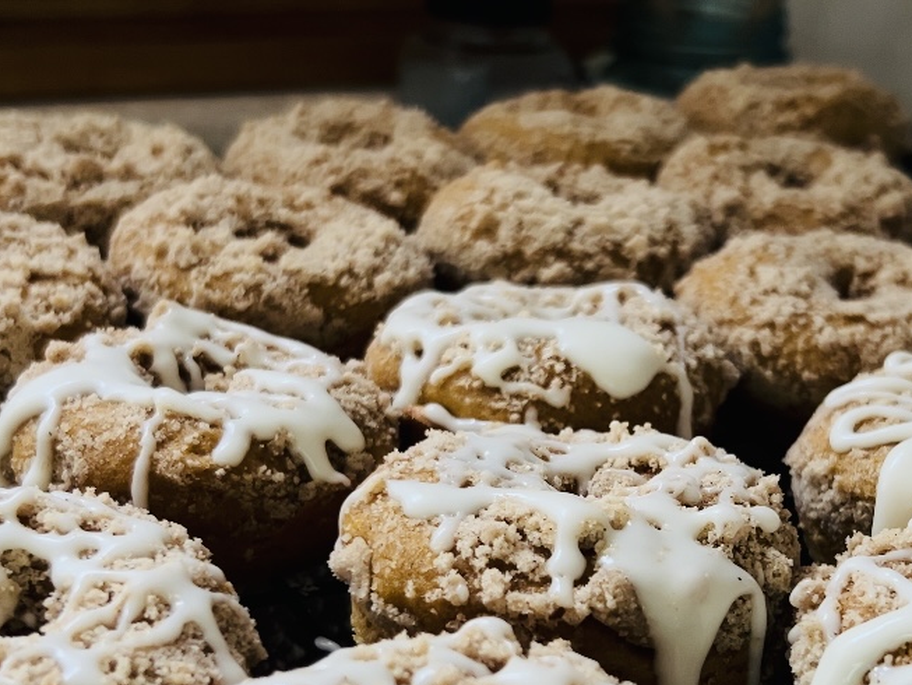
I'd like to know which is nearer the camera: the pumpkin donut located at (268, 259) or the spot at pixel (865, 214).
pumpkin donut located at (268, 259)
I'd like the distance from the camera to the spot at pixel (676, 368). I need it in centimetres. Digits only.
40.5
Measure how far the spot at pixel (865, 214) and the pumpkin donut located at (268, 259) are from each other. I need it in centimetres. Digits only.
16.3
